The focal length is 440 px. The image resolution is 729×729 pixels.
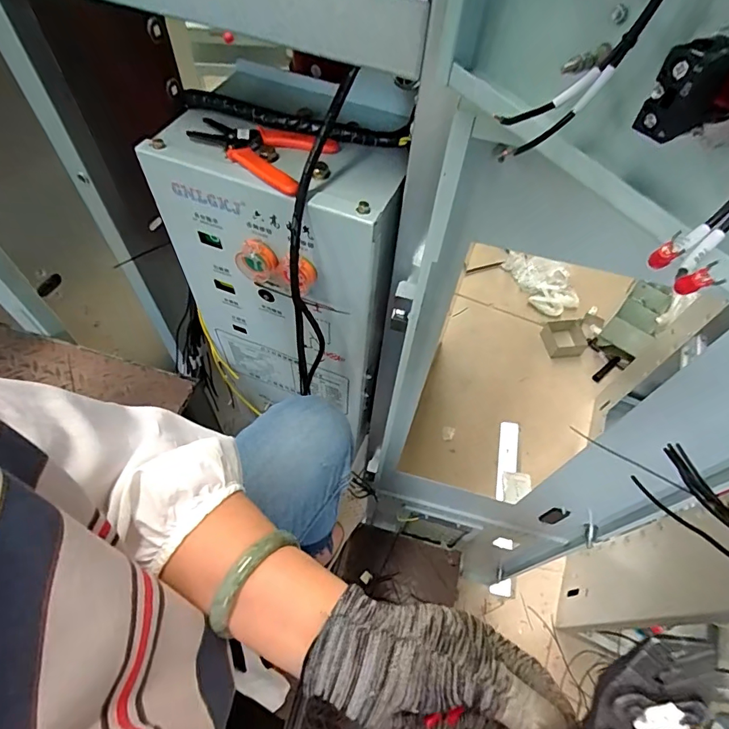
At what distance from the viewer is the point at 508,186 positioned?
37.2 centimetres

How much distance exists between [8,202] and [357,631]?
4.021ft

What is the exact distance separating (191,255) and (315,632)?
0.46m

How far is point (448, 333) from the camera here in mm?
2031

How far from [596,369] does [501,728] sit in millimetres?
2037

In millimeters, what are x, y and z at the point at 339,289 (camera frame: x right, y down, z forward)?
(-28, -87, 511)

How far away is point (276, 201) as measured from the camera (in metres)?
0.43

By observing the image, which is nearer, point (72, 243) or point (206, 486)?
point (206, 486)

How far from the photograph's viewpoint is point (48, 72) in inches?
18.24

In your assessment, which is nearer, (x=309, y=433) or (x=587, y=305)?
(x=309, y=433)

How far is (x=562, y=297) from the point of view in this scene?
7.285 feet

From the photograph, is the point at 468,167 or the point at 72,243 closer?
the point at 468,167

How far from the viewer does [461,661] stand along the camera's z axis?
23.4 centimetres

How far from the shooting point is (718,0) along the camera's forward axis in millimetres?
197

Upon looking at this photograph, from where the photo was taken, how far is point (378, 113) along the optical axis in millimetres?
514

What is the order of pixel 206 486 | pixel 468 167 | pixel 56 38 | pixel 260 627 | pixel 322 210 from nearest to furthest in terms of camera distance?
pixel 260 627 < pixel 206 486 < pixel 468 167 < pixel 322 210 < pixel 56 38

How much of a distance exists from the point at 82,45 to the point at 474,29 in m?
0.64

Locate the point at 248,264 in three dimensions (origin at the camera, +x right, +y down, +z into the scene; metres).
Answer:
(-0.129, -0.112, 0.495)

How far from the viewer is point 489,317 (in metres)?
2.02

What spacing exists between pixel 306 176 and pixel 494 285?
1.97 metres

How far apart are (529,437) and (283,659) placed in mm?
1736

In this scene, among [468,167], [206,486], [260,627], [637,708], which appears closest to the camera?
[637,708]

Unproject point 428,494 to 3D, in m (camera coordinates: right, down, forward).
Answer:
(0.144, 0.292, 1.000)
